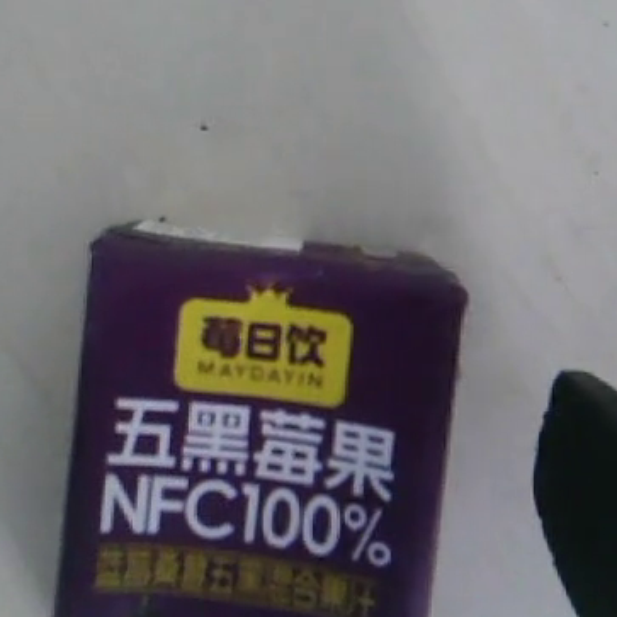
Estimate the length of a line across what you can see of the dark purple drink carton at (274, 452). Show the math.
Real size ≈ 4.8 cm
Edge pixels: (75, 432), (442, 470)
Apparent size = √((442 − 75)² + (470 − 432)²) = 369 px
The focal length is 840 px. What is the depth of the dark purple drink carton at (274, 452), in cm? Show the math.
Depth = focal length × real size / apparent size = 840 × 4.8 / 369 = 10.9 cm
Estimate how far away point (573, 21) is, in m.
0.14
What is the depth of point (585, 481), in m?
0.10
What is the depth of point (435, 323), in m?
0.11
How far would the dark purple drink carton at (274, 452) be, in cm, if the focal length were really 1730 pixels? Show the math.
Depth = focal length × real size / apparent size = 1730 × 4.8 / 369 = 22.5 cm
